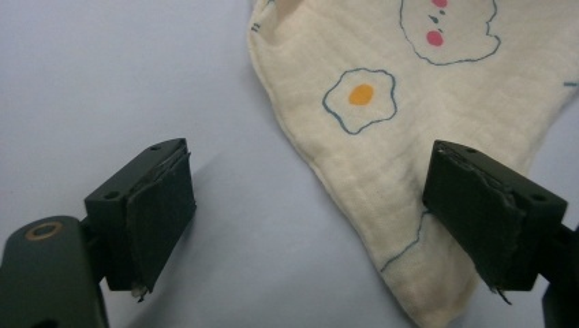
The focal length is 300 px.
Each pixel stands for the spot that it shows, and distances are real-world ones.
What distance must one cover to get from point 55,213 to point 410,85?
140 millimetres

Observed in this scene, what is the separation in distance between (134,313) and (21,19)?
0.471 feet

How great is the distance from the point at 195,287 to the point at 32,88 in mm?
106

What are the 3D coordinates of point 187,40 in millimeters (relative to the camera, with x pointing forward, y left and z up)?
(134, 46, 56)

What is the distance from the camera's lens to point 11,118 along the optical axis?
11.3 cm

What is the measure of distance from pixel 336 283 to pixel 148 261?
0.055m

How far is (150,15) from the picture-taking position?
0.140 meters

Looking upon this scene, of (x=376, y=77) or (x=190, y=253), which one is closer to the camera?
(x=190, y=253)

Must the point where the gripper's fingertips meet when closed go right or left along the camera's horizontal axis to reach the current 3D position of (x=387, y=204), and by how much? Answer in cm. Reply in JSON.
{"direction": "right", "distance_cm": 2.4}

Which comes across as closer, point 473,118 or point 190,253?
point 190,253

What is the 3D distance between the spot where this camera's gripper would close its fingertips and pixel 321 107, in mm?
30

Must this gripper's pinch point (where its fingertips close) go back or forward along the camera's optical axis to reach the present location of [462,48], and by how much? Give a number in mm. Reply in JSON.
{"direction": "forward", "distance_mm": 24}

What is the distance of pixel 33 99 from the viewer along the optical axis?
0.117 meters

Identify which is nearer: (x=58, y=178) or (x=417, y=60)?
(x=58, y=178)

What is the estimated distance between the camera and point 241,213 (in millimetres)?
100

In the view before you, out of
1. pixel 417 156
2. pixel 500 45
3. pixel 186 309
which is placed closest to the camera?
pixel 186 309

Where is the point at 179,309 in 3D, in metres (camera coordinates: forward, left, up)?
(0.087, 0.033, -0.043)

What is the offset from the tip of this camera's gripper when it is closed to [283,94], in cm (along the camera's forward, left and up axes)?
(0.5, 1.2, 3.5)

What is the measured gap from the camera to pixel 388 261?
9.5 centimetres

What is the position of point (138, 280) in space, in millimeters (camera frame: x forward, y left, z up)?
(63, 33, -25)

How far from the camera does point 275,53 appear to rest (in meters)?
0.125

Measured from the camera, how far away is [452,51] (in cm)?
13.6

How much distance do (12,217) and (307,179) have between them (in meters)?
0.098

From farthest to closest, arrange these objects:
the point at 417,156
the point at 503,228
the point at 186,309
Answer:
the point at 417,156 > the point at 186,309 > the point at 503,228

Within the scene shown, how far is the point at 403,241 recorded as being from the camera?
98 millimetres

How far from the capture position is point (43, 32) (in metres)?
0.133
